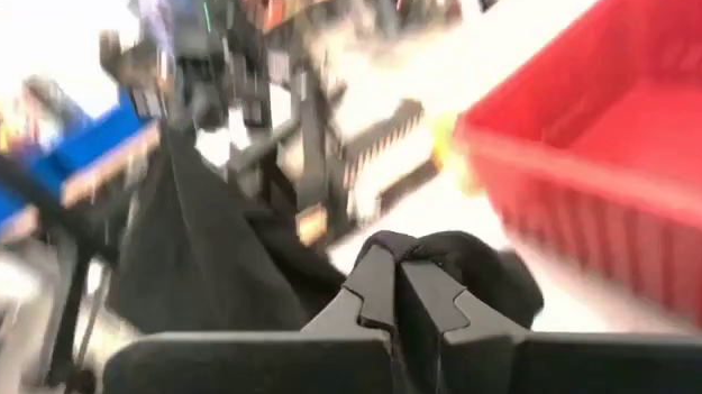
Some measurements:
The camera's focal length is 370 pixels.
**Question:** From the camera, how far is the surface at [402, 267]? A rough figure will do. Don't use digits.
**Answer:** nine centimetres

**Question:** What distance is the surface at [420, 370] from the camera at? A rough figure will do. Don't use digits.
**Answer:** seven centimetres

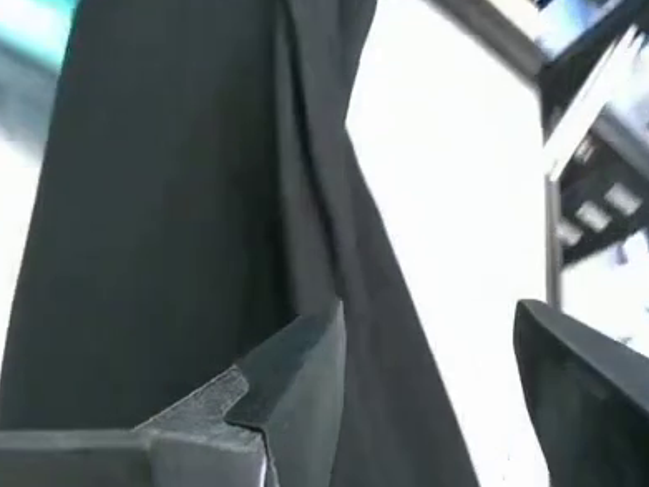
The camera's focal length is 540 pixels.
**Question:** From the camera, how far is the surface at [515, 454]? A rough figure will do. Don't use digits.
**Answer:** thirty-one centimetres

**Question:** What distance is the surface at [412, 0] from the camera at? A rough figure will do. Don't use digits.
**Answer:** forty-nine centimetres

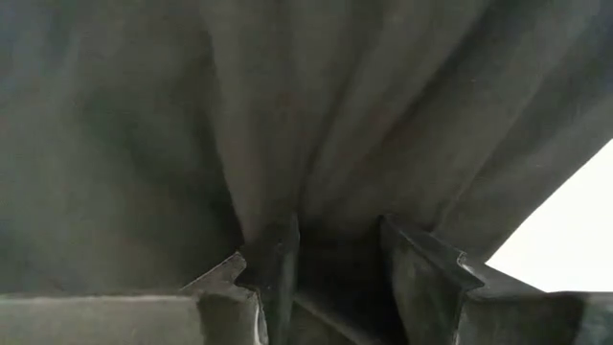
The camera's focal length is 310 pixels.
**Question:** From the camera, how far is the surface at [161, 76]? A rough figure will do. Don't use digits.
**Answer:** eleven centimetres

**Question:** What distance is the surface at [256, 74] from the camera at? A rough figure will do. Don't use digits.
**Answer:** ten centimetres

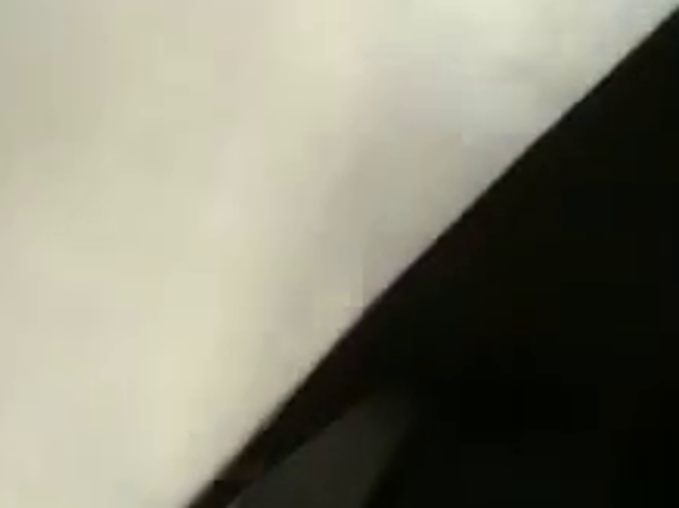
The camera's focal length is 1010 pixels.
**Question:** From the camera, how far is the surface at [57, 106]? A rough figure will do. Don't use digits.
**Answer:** eleven centimetres

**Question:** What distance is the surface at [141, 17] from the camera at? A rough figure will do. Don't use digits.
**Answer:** ten centimetres

